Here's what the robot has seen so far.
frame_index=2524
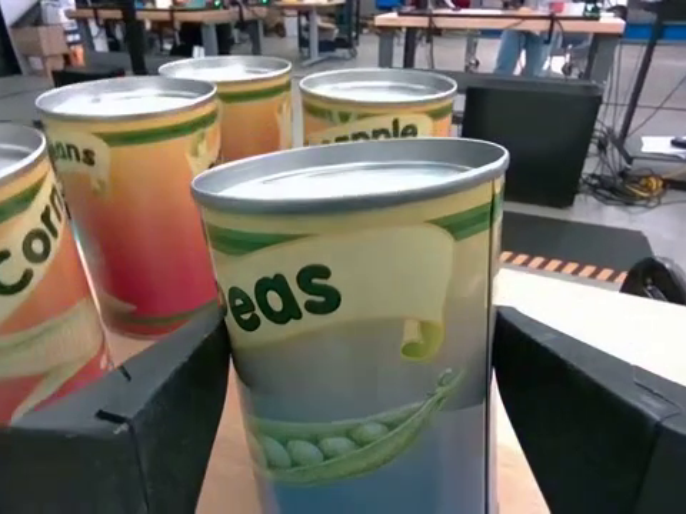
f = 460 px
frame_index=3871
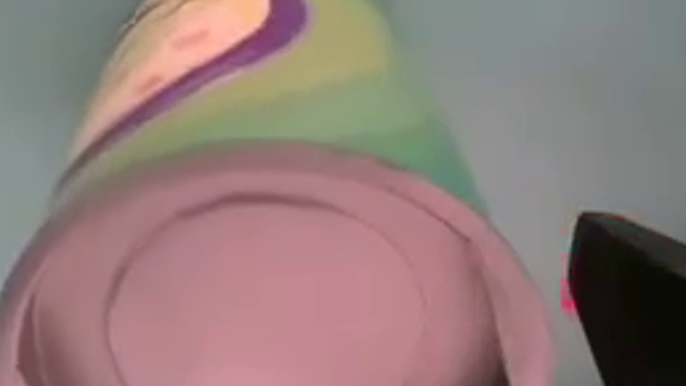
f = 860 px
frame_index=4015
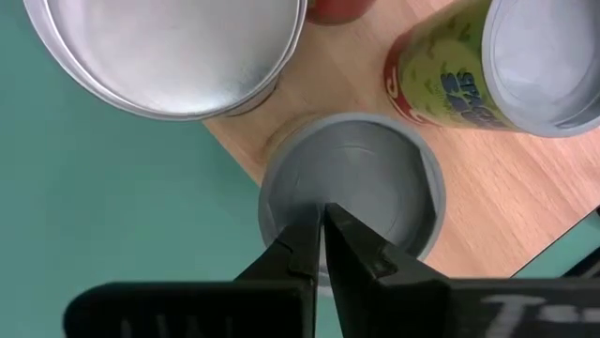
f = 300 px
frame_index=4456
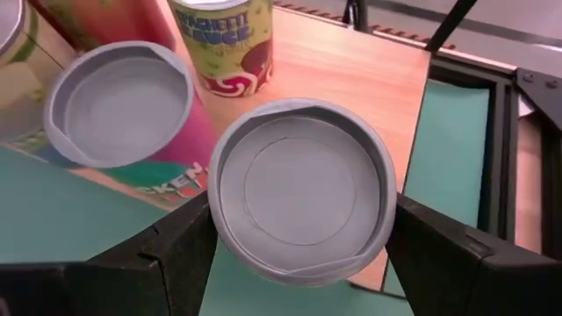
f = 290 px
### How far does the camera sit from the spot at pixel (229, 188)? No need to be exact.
10 centimetres.

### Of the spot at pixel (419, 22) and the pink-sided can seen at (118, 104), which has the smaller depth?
The pink-sided can seen at (118, 104).

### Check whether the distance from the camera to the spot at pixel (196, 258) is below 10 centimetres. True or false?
True.

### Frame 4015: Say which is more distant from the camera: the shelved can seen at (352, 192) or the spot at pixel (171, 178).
The spot at pixel (171, 178).

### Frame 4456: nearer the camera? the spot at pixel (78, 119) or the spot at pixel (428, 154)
The spot at pixel (78, 119).

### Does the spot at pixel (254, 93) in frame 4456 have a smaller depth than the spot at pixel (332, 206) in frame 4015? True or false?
False.

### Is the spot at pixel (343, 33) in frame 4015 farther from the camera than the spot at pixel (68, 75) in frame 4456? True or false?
True.

